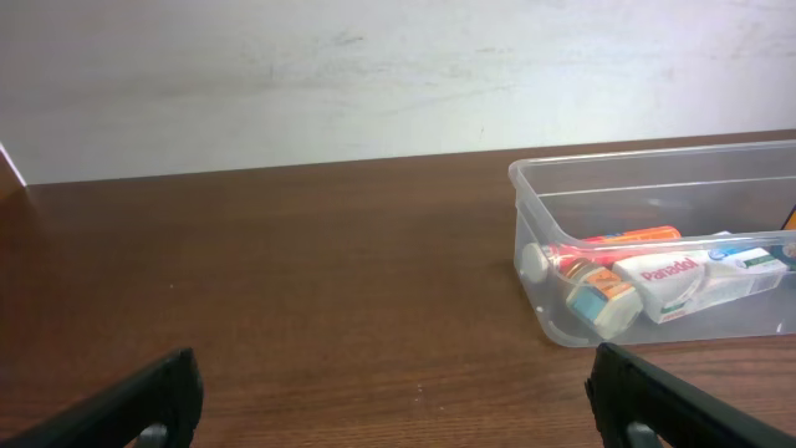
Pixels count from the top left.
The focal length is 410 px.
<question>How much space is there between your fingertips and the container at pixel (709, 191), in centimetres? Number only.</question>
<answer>38.9</answer>
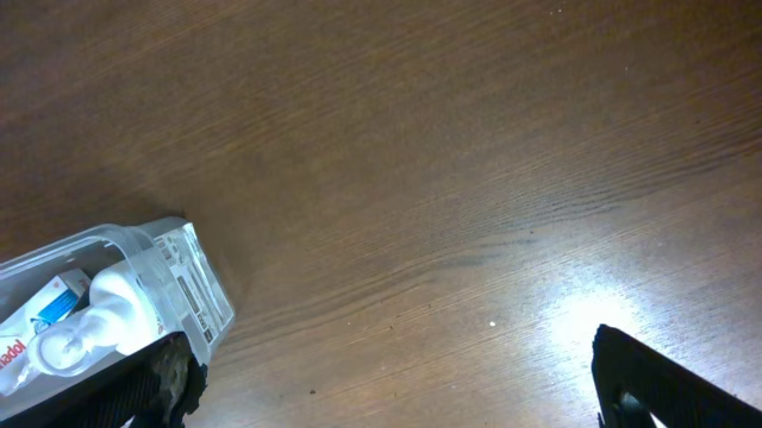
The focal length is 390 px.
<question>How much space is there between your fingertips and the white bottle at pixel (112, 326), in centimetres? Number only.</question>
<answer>22.7</answer>
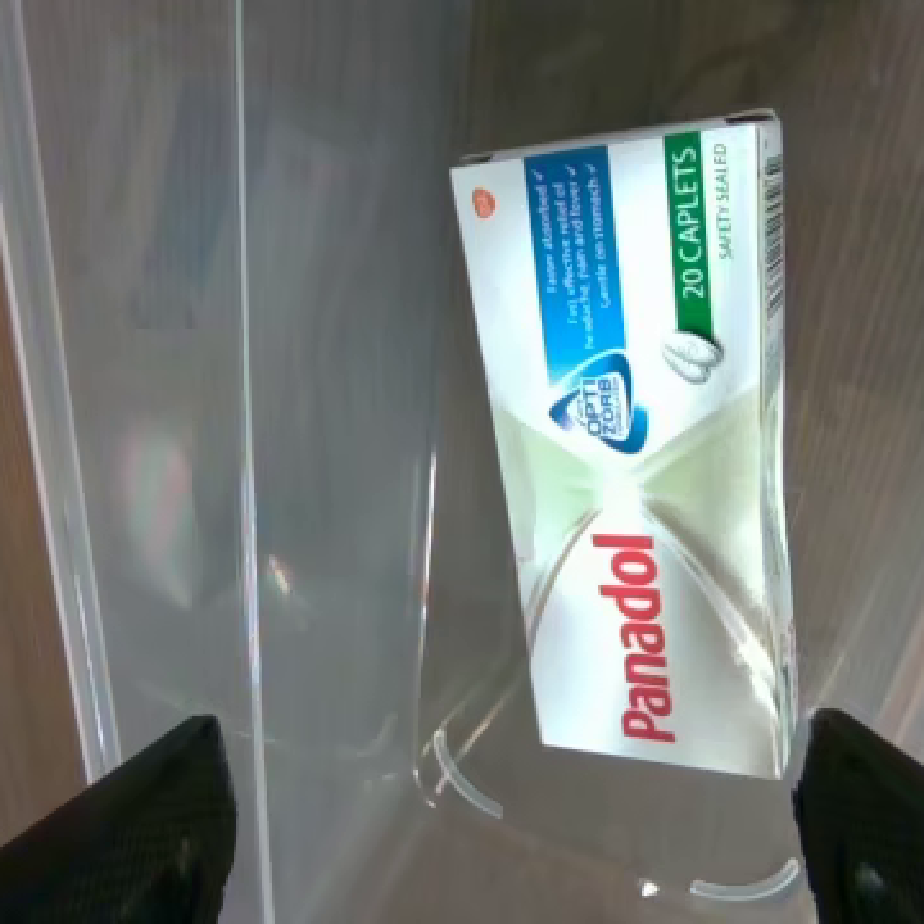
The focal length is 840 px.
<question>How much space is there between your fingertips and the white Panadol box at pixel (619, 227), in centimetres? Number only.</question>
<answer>7.9</answer>
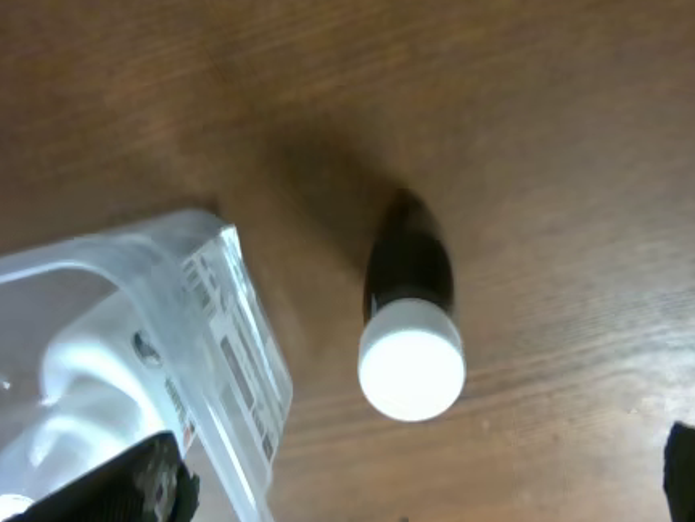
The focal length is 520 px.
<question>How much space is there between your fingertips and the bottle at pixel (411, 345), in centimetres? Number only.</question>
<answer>4.8</answer>
